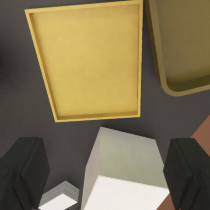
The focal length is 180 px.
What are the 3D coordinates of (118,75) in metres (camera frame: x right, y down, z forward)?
(0.015, -0.032, 0.197)

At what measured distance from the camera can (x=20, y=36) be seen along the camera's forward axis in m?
0.179

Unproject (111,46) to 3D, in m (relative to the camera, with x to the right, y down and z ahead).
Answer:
(0.007, -0.058, 0.181)

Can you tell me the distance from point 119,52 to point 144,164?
125 mm

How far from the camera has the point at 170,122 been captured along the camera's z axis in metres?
0.233

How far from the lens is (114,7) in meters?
0.163

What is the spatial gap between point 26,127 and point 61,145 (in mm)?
52

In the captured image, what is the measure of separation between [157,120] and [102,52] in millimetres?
112

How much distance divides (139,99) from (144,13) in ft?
0.283

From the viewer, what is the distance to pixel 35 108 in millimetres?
222

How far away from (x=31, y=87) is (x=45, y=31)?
66 millimetres

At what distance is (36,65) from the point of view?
19.4 cm

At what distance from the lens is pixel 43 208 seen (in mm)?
296

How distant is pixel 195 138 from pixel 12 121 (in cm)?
143.0

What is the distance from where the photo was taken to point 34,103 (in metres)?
0.219

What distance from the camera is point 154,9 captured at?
0.478 ft

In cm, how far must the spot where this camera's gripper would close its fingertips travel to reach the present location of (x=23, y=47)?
15.0

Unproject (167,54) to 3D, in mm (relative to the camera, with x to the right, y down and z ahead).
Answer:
(64, -52, 184)

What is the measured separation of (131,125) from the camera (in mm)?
235
